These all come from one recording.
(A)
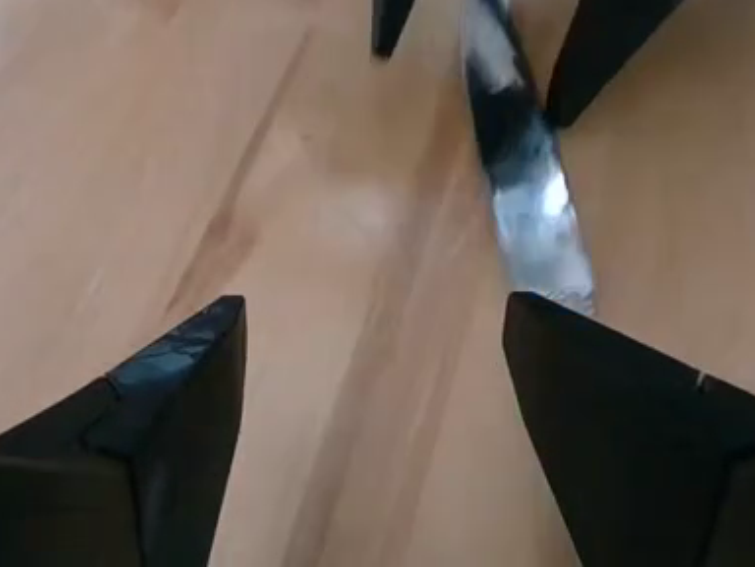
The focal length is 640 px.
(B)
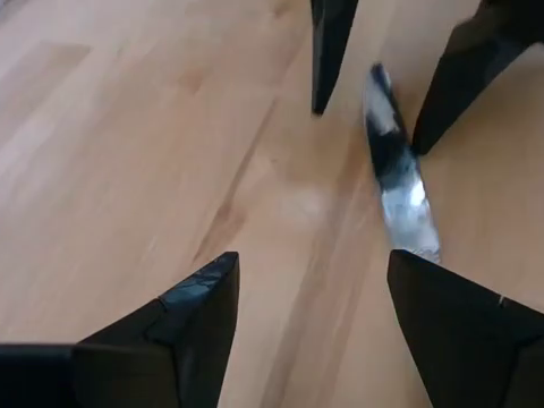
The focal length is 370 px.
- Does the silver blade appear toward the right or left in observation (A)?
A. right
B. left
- A
